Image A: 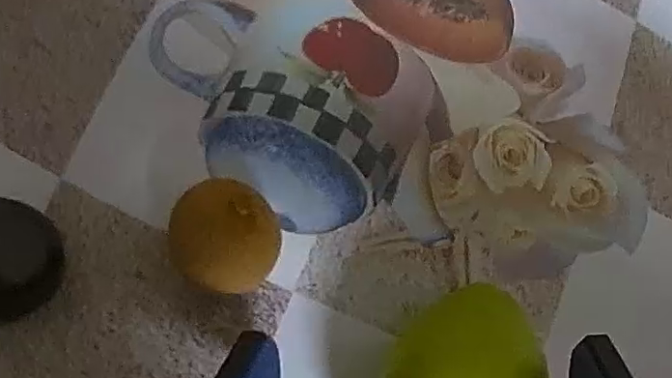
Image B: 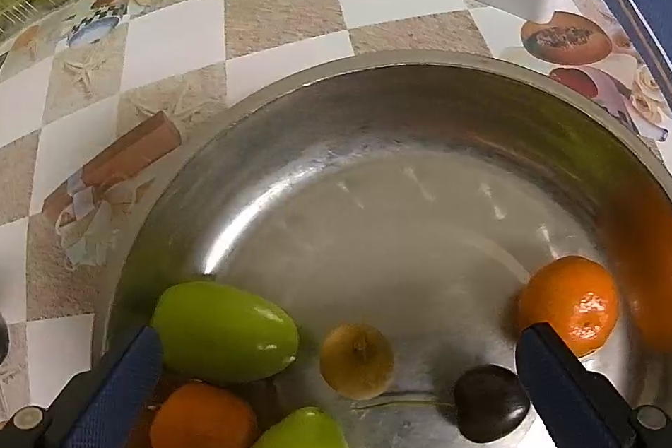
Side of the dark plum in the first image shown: left.
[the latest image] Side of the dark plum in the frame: right.
